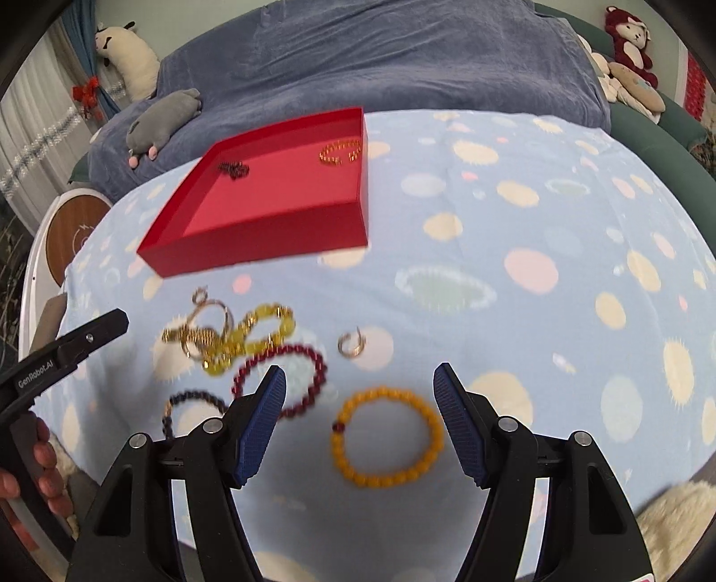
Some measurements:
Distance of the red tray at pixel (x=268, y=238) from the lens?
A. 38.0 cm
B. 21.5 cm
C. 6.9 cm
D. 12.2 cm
B. 21.5 cm
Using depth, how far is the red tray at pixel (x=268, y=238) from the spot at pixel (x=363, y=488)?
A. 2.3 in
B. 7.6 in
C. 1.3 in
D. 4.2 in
B. 7.6 in
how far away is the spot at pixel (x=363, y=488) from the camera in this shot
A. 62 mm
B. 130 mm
B. 130 mm
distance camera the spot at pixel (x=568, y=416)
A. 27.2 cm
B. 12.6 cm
B. 12.6 cm
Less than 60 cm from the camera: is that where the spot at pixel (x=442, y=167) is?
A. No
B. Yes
B. Yes
